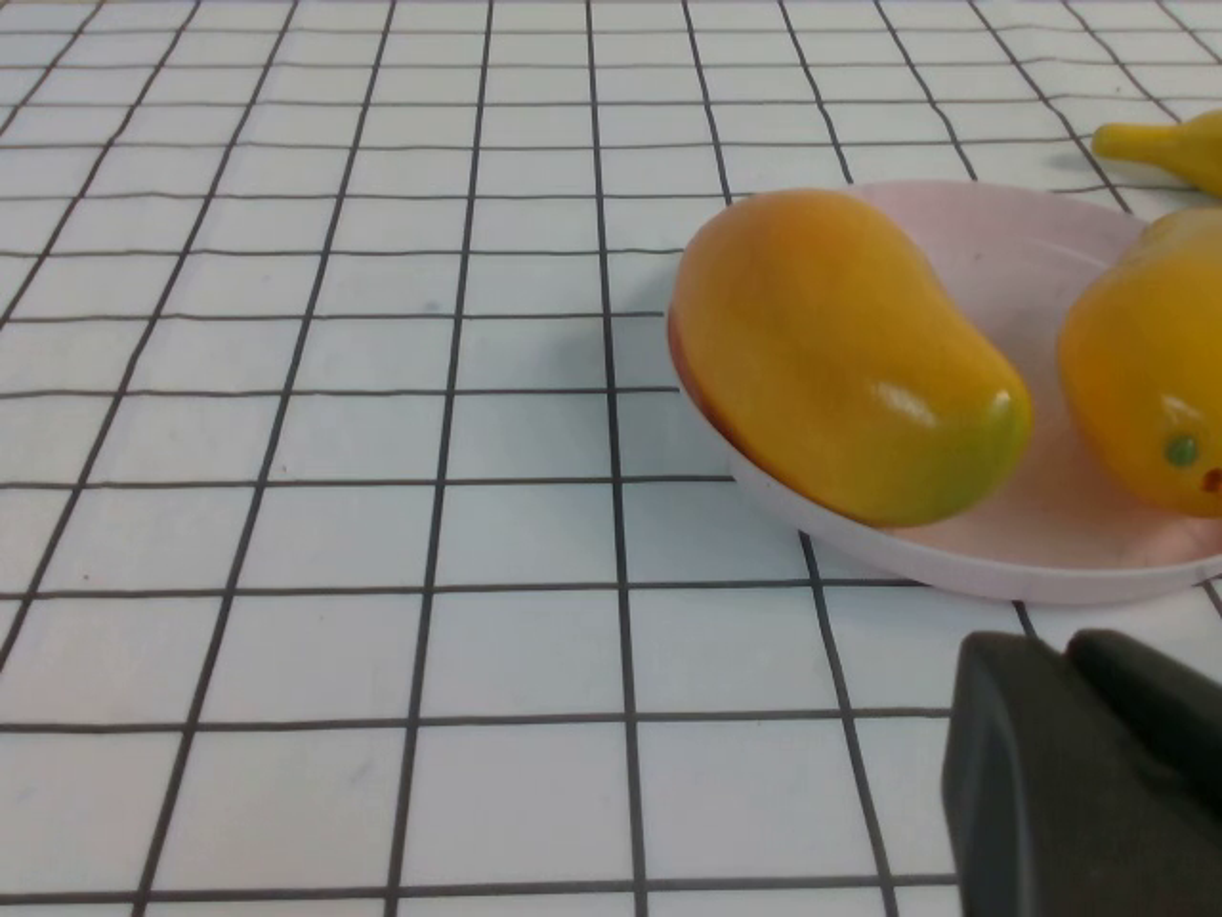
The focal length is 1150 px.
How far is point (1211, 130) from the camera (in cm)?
42.2
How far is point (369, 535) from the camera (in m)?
0.301
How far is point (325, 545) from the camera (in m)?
0.298
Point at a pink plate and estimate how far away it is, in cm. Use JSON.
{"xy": [1058, 535], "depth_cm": 29.7}
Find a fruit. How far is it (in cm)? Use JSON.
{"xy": [821, 342], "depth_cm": 26.8}
